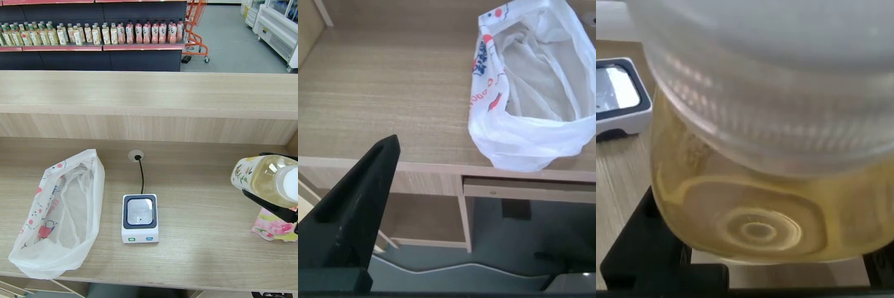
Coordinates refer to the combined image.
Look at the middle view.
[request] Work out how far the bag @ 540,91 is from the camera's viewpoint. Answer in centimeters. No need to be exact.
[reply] About 43 cm from the camera.
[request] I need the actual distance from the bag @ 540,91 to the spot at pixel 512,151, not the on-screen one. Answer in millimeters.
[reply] Just about 156 mm.
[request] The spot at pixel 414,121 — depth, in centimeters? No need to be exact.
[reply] Close to 43 cm.
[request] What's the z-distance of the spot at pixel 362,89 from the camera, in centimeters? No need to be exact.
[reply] Depth: 48 cm.
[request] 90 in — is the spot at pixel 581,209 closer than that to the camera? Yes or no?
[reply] yes
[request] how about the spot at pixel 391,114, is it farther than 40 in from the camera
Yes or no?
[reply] no
